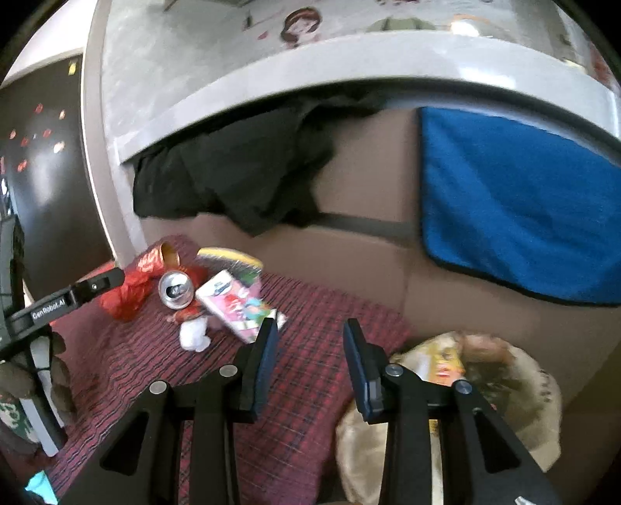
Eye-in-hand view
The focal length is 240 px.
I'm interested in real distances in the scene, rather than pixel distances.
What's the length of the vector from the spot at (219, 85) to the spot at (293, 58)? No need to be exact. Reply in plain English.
It's about 13 centimetres.
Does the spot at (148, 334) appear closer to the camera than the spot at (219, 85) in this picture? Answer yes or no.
no
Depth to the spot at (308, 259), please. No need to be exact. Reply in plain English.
The camera is 35 centimetres from the spot at (308, 259).
